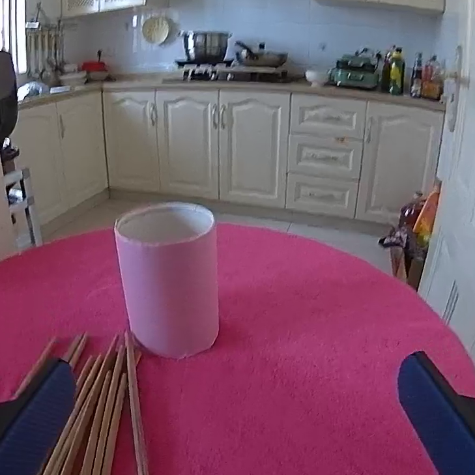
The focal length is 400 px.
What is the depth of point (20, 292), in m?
0.38
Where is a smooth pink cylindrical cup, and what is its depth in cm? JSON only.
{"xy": [160, 303], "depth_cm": 29.3}
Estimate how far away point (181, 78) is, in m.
2.17
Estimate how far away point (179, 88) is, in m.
2.04
